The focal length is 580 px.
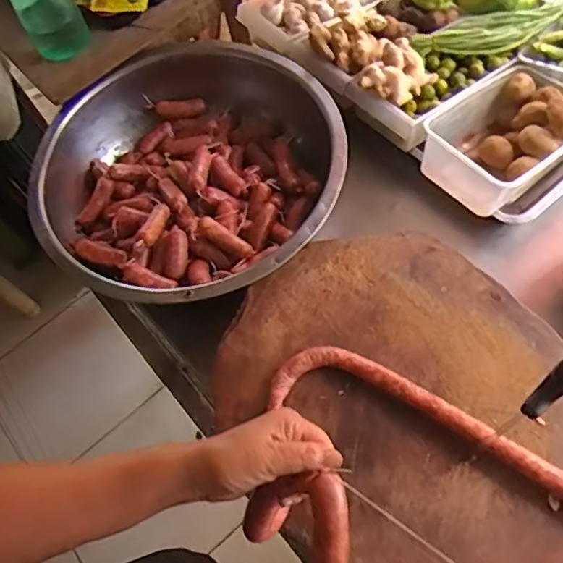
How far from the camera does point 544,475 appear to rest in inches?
22.91

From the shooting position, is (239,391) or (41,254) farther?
(41,254)

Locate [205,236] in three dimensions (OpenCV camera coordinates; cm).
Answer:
(-10.4, -6.1, 78.7)

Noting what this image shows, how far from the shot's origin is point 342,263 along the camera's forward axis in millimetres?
743

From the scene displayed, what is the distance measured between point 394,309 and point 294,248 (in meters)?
0.147

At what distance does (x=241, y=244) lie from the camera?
792 mm

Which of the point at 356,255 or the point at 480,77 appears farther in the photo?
the point at 480,77

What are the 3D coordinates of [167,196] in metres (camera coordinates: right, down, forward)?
(-0.164, -0.123, 0.832)

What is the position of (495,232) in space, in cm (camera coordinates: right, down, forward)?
(32.0, -7.3, 86.2)

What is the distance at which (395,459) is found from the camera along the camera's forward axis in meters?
0.626

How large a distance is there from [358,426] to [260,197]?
0.359 metres

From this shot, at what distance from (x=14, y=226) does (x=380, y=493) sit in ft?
3.757

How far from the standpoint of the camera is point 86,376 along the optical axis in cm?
158.5

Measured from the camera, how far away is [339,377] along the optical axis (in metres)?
0.663

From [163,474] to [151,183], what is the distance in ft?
1.698

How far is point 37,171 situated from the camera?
85.6 centimetres

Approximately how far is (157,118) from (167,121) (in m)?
0.017

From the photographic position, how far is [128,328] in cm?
155.1

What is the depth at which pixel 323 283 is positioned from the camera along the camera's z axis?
73.3 cm

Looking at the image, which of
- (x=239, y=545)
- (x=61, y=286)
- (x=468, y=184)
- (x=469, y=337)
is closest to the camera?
(x=469, y=337)

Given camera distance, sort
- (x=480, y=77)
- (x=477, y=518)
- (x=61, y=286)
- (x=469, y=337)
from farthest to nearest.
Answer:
(x=61, y=286) → (x=480, y=77) → (x=469, y=337) → (x=477, y=518)

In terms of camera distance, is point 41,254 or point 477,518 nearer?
point 477,518

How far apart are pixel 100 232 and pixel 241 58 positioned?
37.0 cm
